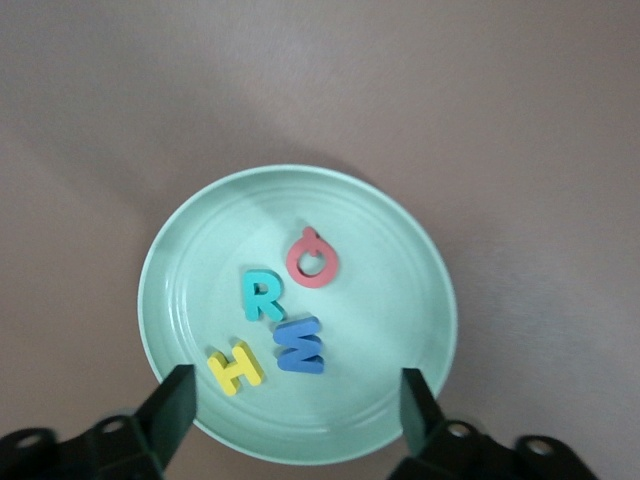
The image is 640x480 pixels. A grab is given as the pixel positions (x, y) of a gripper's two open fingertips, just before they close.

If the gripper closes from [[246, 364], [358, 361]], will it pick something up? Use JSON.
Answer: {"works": false, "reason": "blocked"}

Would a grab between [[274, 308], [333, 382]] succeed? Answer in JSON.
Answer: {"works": false, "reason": "blocked"}

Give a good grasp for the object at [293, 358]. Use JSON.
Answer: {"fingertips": [[261, 349], [339, 343]]}

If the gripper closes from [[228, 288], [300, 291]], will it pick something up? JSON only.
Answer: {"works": true}

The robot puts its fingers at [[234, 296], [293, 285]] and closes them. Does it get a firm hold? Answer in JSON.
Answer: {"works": true}

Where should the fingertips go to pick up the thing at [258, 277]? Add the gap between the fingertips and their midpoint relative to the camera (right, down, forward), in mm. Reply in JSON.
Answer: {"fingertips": [[230, 294], [299, 293]], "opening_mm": 47, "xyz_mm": [-39, 33, 257]}

